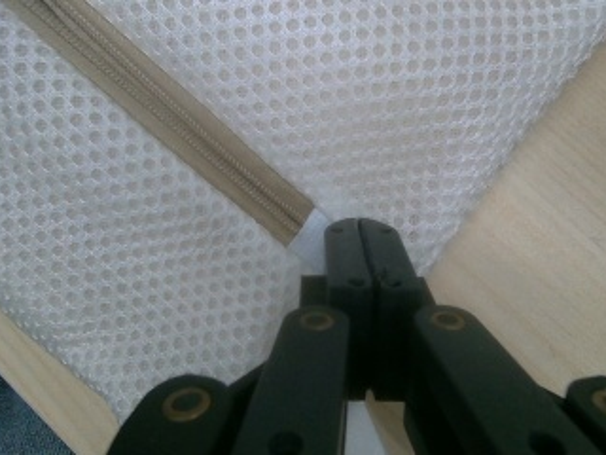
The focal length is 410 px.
Prompt: what is distance between the tan zipper near (184, 122) and the surface at (163, 251)
(Unit: cm)
Response: 3.5 cm.

Prompt: Checking: how far is the tan zipper near (184, 122) from my camera right now in cm?
Response: 11.1 cm.

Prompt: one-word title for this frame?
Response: Zipper

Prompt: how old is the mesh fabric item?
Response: Can't tell from the photo.

Prompt: How far away from the viewer does the surface at (17, 76) sit in cm?
Response: 11.0 cm.

Prompt: Find the depth of the surface at (209, 431). (Unit: cm)
Response: 4.9 cm.

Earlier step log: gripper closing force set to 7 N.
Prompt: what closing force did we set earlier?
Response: 7 N

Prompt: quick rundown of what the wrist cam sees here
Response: A white mesh fabric item with a tan zipper lies on a light wood-look surface. The black gripper is over it, with its fingers together near the end of the zipper. A bit of dark blue, textured material shows at the lower left corner.

